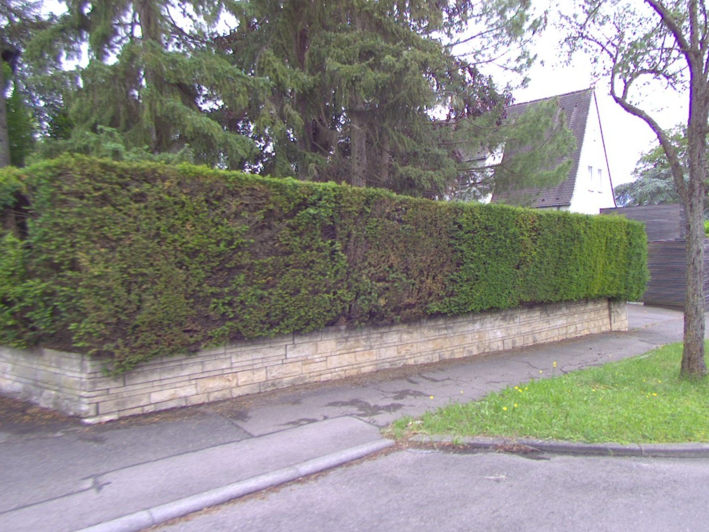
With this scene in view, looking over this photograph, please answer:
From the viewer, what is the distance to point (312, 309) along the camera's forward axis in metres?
5.68

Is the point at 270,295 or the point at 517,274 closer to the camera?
the point at 270,295

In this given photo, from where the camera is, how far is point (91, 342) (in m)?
4.38

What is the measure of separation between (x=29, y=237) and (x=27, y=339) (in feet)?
3.27

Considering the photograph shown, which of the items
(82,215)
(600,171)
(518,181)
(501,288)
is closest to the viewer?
(82,215)

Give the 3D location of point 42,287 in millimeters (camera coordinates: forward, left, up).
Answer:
(4410, 2699, -177)

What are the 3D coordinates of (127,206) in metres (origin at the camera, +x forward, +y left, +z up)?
(4.40, 1.97, 0.49)

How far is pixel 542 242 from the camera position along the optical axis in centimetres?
836

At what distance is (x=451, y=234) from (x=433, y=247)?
0.41 meters

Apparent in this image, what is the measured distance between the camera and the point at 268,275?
18.0 ft

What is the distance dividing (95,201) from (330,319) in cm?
278

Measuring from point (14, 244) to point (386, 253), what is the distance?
3.86 m

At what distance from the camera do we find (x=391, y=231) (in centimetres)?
634

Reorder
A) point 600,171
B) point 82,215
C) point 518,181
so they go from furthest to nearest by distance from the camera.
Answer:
point 600,171 → point 518,181 → point 82,215

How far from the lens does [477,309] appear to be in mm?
7548

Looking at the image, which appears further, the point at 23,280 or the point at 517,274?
the point at 517,274

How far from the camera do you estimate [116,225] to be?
4.35 m

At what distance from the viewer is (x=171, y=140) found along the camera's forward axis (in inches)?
265

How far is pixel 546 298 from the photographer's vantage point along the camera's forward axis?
28.8 ft

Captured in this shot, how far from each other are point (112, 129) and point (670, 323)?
13.0 meters

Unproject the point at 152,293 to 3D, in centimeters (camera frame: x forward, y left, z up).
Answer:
(462, 184, -24)

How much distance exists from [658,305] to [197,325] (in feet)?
52.2

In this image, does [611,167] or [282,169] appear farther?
[611,167]
